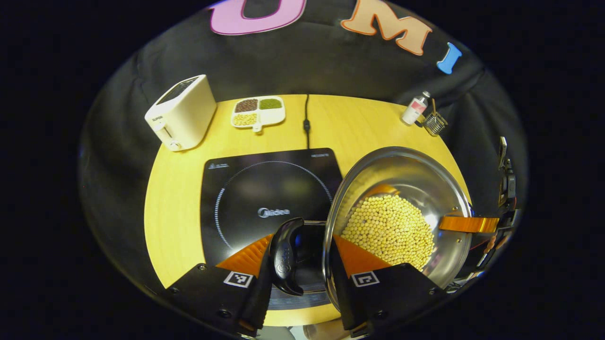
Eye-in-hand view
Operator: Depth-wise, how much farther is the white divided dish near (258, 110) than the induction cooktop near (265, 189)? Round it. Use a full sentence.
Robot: The range offset of the white divided dish near (258, 110) beyond the induction cooktop near (265, 189) is 16 centimetres.
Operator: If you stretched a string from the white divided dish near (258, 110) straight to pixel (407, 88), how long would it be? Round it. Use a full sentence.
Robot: The estimated distance from pixel (407, 88) to the white divided dish near (258, 110) is 61 centimetres.
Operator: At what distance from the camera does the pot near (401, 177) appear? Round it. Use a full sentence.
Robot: The estimated depth of the pot near (401, 177) from the camera is 19 centimetres.
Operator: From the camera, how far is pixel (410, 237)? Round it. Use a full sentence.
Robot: From the viewpoint of this photo, pixel (410, 237) is 17 centimetres away.
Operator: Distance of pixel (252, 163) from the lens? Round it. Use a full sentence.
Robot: In this image, the depth of pixel (252, 163) is roughly 26 centimetres.
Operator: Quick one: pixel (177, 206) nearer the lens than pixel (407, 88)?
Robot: Yes.
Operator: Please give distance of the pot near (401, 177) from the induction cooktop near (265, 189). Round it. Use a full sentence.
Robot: The real-world distance between the pot near (401, 177) and the induction cooktop near (265, 189) is approximately 21 centimetres.
